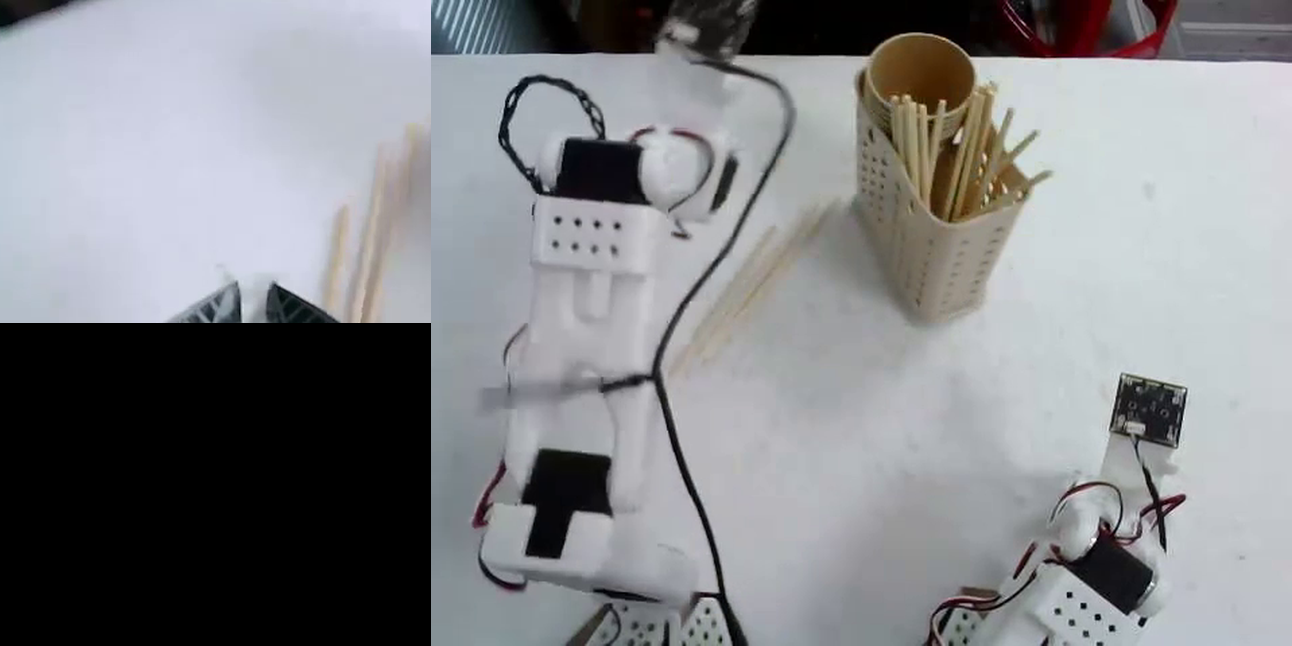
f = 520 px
Query: From this vantage point, how far off is pixel (185, 2)?
Result: It's 337 mm away.
Query: How far does pixel (47, 233) lie from the point of view of this shot?
Result: Close to 325 mm.
Query: Give the depth of pixel (328, 177) relative to the camera.
Result: It's roughly 299 mm from the lens.
